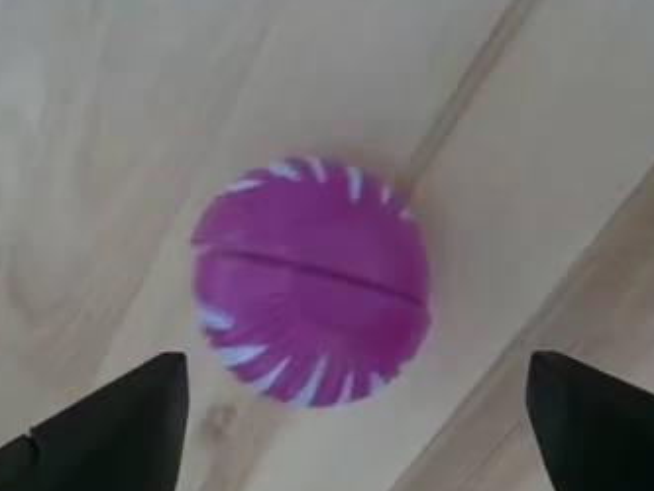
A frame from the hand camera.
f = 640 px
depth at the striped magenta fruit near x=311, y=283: 12.8 centimeters
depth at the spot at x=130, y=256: 18.3 centimeters
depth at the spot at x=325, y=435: 18.4 centimeters
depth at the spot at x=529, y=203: 15.5 centimeters
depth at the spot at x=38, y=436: 7.1 centimeters
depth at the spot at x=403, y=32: 15.1 centimeters
